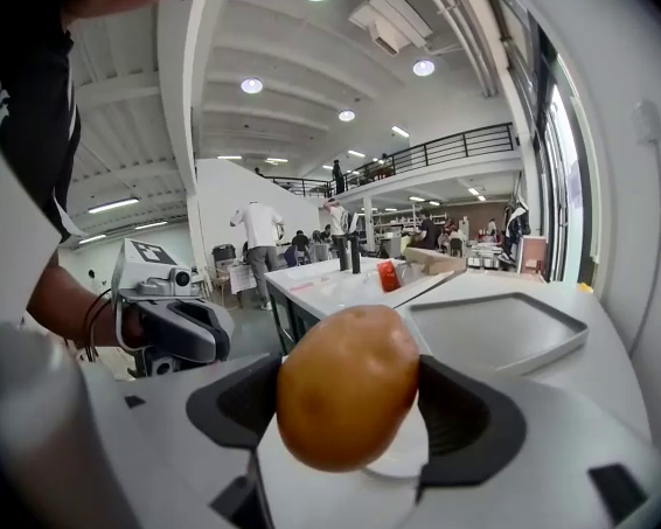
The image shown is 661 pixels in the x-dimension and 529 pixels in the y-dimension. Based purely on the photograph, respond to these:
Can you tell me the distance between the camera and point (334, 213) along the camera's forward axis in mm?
3153

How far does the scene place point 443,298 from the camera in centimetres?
50.7

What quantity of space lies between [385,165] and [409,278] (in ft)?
19.411

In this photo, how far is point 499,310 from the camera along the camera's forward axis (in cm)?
33.6

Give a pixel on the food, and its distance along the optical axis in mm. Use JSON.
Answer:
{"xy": [347, 385], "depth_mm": 64}

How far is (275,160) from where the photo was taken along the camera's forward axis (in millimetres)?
6301

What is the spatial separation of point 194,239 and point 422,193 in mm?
6730

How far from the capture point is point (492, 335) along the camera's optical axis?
0.264 meters

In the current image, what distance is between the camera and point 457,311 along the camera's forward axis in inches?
15.03

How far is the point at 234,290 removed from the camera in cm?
257.4

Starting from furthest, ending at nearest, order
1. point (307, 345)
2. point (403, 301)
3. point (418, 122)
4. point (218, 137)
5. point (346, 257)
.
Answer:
1. point (218, 137)
2. point (418, 122)
3. point (346, 257)
4. point (403, 301)
5. point (307, 345)

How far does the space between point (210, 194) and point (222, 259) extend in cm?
167.0

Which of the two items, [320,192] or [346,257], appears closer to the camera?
[346,257]

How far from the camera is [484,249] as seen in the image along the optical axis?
2752mm

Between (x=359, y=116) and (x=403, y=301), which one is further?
(x=359, y=116)

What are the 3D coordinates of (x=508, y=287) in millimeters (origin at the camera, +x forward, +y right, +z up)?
(485, 684, -87)

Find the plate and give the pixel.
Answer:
[401, 459]

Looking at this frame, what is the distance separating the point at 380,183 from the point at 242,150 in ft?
16.922

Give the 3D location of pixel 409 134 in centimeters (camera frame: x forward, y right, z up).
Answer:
(433.2, 229.0, 395.4)
